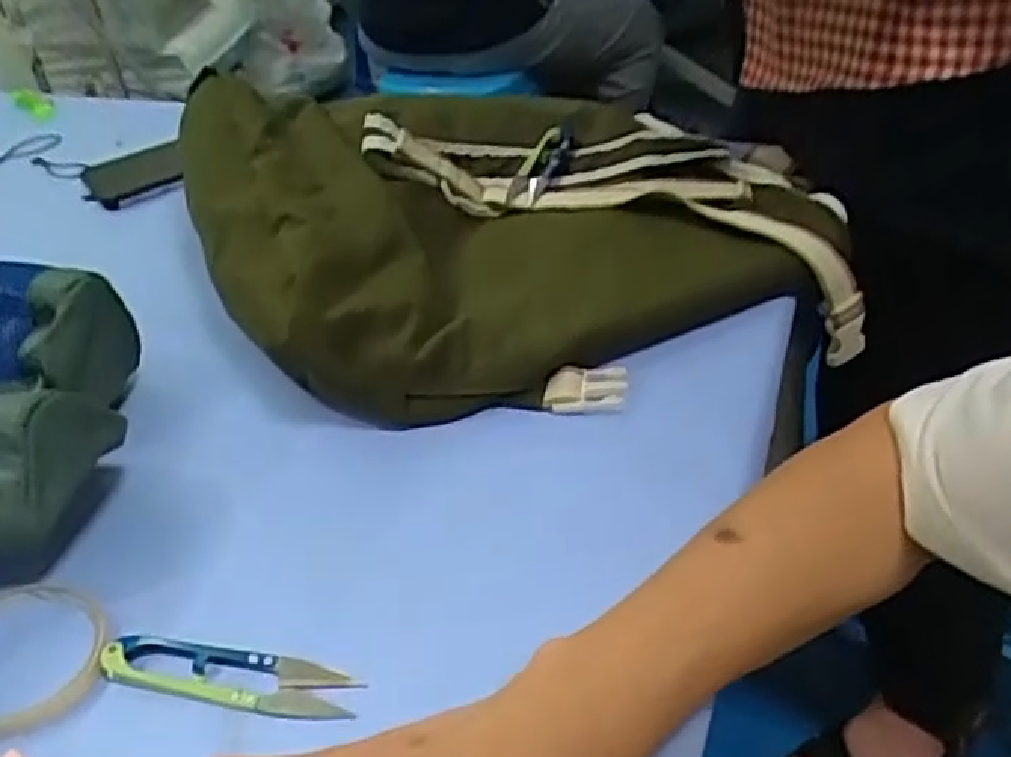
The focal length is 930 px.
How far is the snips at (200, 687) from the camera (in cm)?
41.4
